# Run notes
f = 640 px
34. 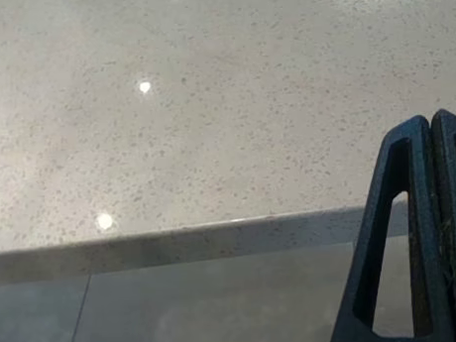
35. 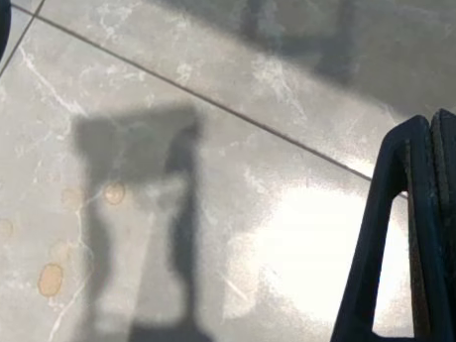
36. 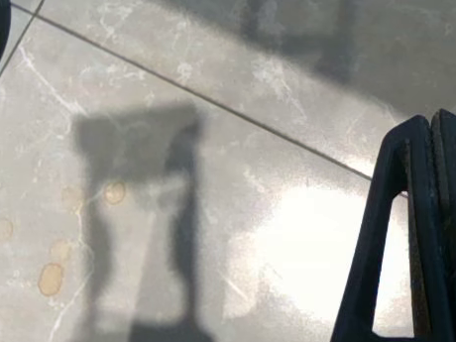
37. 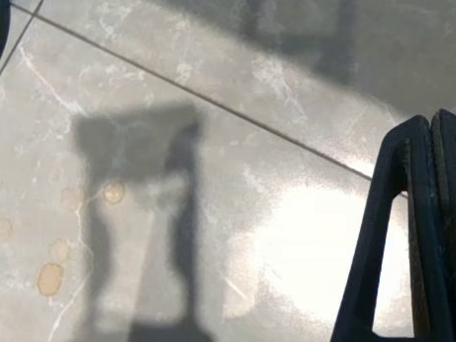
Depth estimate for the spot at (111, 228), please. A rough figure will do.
approximately 71 centimetres
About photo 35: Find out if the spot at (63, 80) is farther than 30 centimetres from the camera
yes
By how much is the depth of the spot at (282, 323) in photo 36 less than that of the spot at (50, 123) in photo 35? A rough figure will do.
10 centimetres
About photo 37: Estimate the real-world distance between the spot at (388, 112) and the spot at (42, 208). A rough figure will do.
approximately 38 centimetres
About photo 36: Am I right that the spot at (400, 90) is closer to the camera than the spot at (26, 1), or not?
yes
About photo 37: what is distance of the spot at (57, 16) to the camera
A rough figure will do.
approximately 76 centimetres
